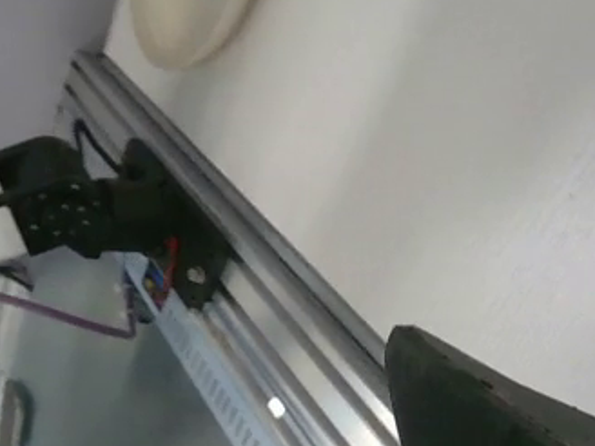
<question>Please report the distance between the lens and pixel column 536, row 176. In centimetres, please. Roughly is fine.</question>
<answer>35 centimetres</answer>
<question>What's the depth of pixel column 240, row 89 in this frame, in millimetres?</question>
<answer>550 millimetres</answer>
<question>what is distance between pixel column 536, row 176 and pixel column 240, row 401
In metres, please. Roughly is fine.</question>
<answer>0.28 metres</answer>
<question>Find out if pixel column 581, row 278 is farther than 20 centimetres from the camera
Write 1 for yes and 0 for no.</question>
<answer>1</answer>
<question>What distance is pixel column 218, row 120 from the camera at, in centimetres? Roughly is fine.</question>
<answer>57 centimetres</answer>
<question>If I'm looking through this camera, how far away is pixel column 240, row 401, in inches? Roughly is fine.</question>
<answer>21 inches</answer>
